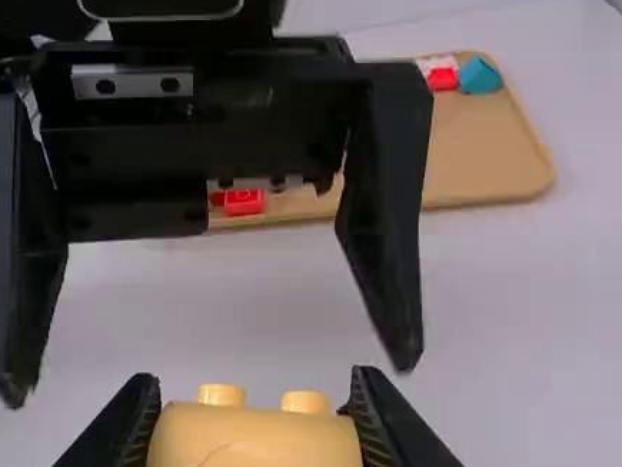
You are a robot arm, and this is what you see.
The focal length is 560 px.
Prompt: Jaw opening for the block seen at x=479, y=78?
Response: 1.6 in

